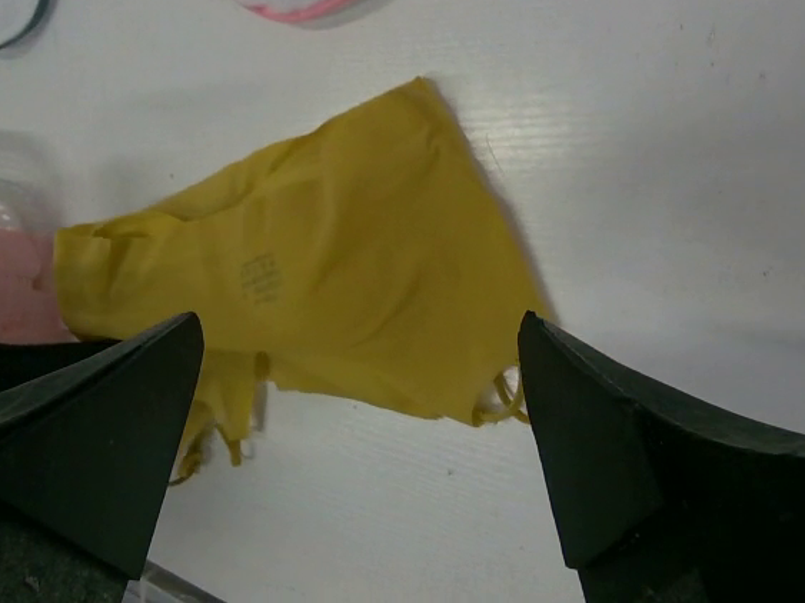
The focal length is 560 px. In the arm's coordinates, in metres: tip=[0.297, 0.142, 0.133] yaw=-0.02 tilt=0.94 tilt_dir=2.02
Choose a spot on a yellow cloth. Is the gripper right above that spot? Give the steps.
Yellow cloth: at (348, 262)
Where the gripper would land: (506, 285)
Error right in the image ≈ -0.066 m
Error up in the image ≈ 0.009 m
Image right, in the arm's axes = (cos(yaw), sin(yaw)) = (cos(-0.02), sin(-0.02)) = (1.000, -0.020)
Image up, in the arm's axes = (-sin(yaw), cos(yaw)) = (0.020, 1.000)
Move = error right * image right + error up * image up = -0.066 * (1.000, -0.020) + 0.009 * (0.020, 1.000) = (-0.066, 0.010) m
Goal = tip + move = (0.297, 0.142) + (-0.066, 0.010) = (0.231, 0.152) m
Length of the move = sqrt((-0.066)^2 + 0.010^2) = 0.067 m
Lined up (within 0.02 m)? 0.067 >= 0.02, so no
